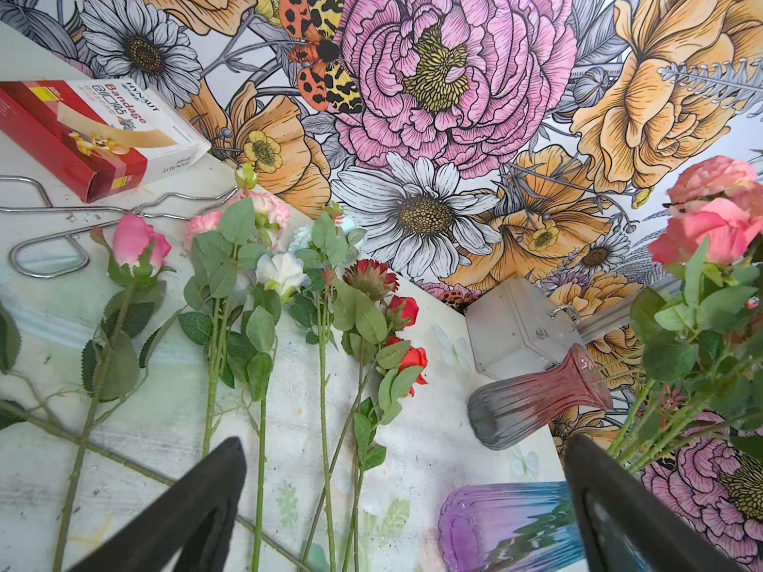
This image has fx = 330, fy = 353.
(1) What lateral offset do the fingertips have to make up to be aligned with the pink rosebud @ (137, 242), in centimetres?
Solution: left: 25.4
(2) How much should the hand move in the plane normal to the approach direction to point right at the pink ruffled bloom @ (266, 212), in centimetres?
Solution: left: 17.9, then down: 3.4
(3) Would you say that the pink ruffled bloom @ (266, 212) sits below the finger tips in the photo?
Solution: no
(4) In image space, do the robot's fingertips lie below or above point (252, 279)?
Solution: below
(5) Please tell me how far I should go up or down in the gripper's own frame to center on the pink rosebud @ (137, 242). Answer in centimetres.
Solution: down: 2.6
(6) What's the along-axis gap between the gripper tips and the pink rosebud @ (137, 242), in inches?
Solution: 8.7
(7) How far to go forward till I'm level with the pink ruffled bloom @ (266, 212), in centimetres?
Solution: 33.5
